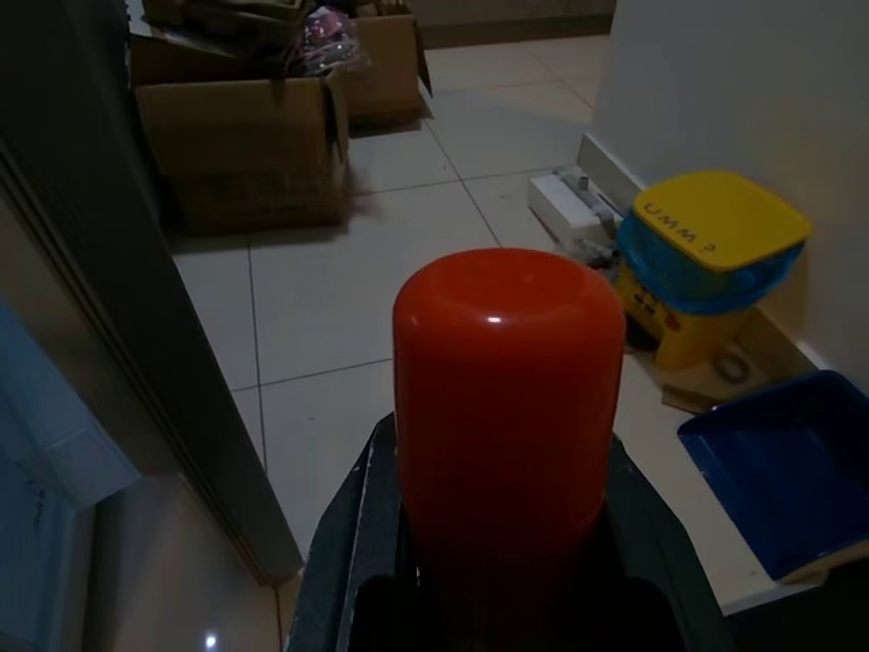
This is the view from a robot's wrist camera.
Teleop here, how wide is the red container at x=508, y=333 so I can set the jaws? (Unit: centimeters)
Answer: Approximately 2.5 centimeters.
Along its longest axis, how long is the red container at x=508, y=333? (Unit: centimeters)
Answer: Approximately 4.0 centimeters.
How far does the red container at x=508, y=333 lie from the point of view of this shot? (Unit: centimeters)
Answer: Approximately 5.9 centimeters.
